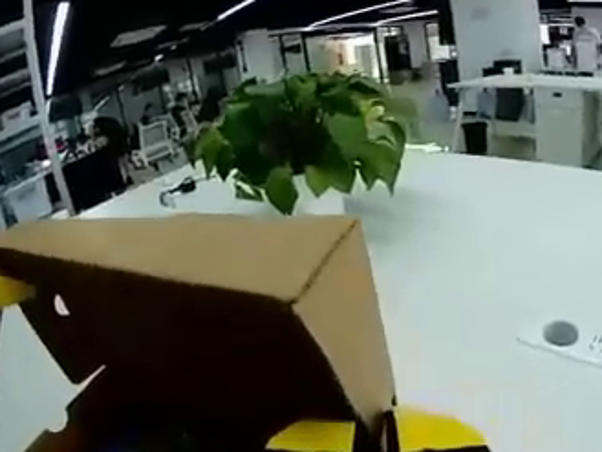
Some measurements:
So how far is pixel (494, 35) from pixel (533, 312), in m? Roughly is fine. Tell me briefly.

The 3D distance between pixel (494, 35) and pixel (533, 312) comes to 4.9 m.

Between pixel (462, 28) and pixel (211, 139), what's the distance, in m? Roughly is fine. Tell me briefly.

In the real scene, pixel (462, 28) and pixel (211, 139) are separated by 4.9 m, point to point.

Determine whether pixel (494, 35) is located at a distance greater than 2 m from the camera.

Yes.

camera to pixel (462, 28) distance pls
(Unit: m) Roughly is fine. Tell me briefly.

Pixel (462, 28) appears at a camera distance of 4.3 m.

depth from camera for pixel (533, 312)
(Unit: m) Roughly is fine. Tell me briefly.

Pixel (533, 312) has a depth from the camera of 0.4 m.

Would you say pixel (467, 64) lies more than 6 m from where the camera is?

No.

